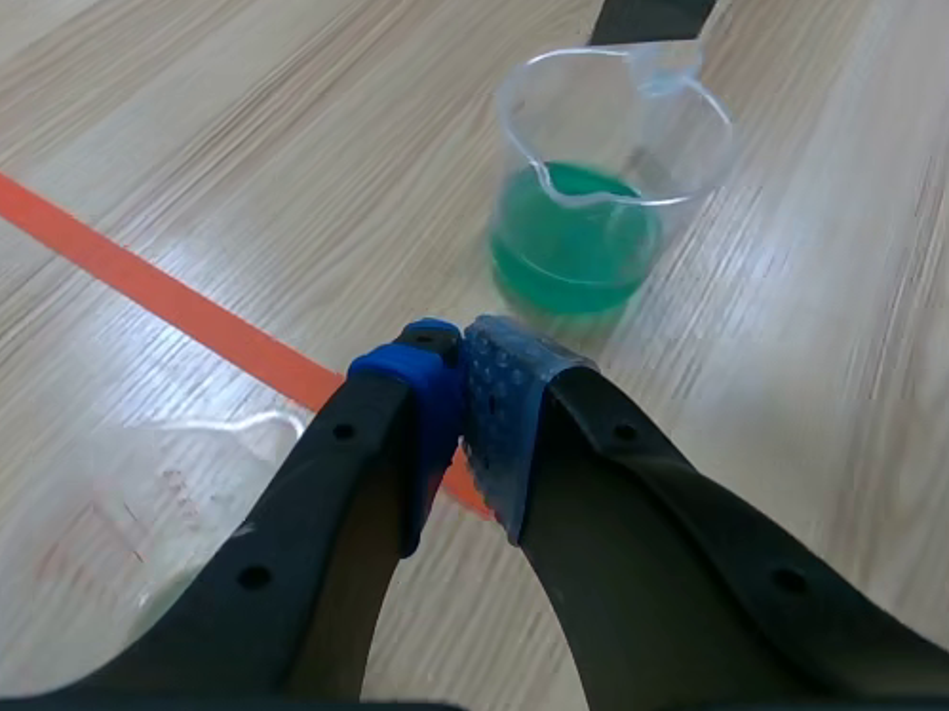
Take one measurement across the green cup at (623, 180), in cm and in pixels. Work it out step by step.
True size ≈ 8.3 cm
Endpoints: (503, 180), (721, 180)
Apparent size = 721 - 503 = 218 px
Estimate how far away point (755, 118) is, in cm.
42.6
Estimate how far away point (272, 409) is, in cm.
31.1
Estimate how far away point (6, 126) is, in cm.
39.5
